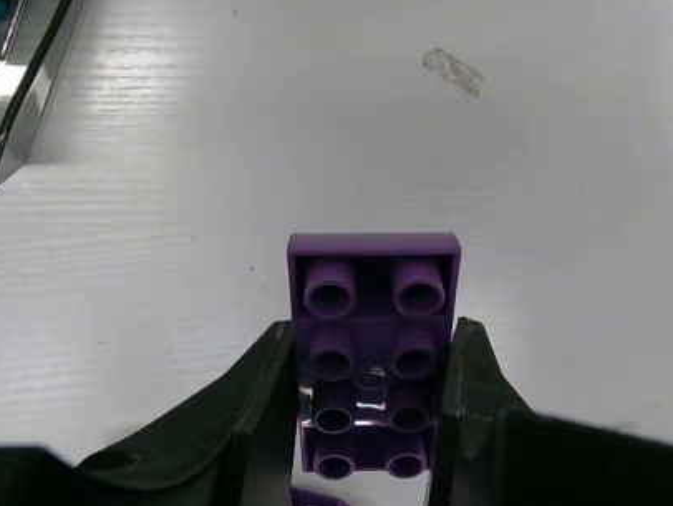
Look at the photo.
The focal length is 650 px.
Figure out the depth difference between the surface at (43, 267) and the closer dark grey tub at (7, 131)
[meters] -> 0.077 m
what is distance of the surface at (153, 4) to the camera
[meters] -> 0.259 m
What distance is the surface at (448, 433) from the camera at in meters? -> 0.088 m
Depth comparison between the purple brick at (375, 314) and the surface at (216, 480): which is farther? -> the purple brick at (375, 314)
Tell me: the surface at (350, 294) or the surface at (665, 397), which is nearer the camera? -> the surface at (350, 294)
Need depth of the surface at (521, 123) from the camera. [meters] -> 0.301 m
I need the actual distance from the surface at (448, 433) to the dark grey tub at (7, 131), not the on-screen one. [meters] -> 0.177 m
